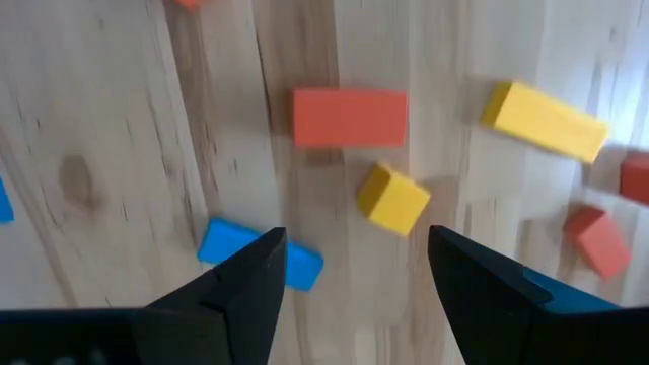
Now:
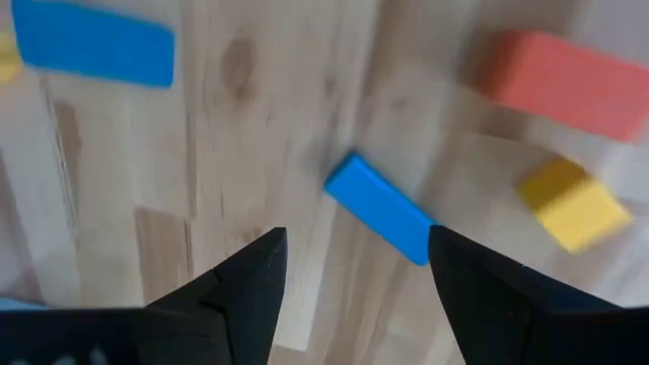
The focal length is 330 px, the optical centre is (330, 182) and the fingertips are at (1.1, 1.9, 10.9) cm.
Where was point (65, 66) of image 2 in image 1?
out of view
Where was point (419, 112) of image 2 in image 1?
[253, 167]
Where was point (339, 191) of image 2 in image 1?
[210, 254]
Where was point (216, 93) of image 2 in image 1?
[64, 211]
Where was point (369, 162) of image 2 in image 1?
[231, 220]
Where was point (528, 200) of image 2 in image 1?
[362, 206]
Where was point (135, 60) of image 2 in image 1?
out of view
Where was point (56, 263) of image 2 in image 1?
out of view
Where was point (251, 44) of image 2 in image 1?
[83, 159]
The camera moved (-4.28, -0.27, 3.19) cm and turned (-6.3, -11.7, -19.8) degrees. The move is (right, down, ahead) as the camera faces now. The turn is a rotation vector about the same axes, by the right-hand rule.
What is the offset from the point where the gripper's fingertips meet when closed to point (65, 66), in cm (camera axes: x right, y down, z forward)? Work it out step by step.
Match in image 1: out of view, so can't triangulate
Depth by eye ~ 16.0 cm
Right of the camera ~ -13.1 cm
Down from the camera ~ -5.7 cm
Offset = (right, down, depth) - fingertips = (-13.1, -5.7, 16.0) - (1.1, 1.9, 10.9) = (-14.2, -7.6, 5.1) cm
Is that point where the fingertips would close? no
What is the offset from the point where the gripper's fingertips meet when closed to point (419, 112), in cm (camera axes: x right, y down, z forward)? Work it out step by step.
Match in image 1: (253, 167)
Lens distortion: small
Corrected for the turn = (253, 167) rotated by (6.3, 11.7, 19.8) degrees = (336, 118)
Shift in x = 336 - 419 = -83 px
Pixels from centre = 336 - 330 = 6 px
Depth = (focal length * move right - pixels from centre * move ahead) / shift = (330 * (-4.28) - 6 * 3.19) / (-83) = (-1412.4 - 19.14) / (-83) = -1431.54 / (-83) = 17.2 cm
Right of the camera = (x - centre x) * depth / focal length = (419 - 330) * 17.2 / 330 = 4.6 cm
Down from the camera = (y - centre y) * depth / focal length = (112 - 182) * 17.2 / 330 = -3.6 cm
Offset = (right, down, depth) - fingertips = (4.6, -3.6, 17.2) - (1.1, 1.9, 10.9) = (3.5, -5.5, 6.3) cm
Is that point where the fingertips would close? no
